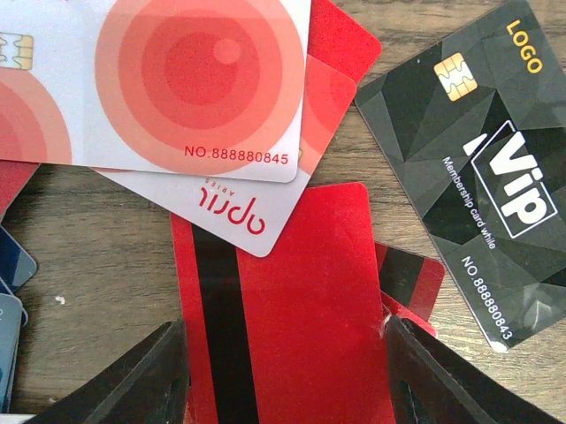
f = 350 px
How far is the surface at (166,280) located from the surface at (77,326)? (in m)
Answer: 0.029 metres
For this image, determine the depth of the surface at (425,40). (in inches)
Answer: 3.7 inches
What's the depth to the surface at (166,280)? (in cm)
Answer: 9.6 centimetres
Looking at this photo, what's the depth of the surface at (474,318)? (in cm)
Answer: 9.9 centimetres
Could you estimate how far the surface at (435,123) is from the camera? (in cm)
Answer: 9.4 centimetres
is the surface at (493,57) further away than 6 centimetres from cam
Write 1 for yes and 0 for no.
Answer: 1
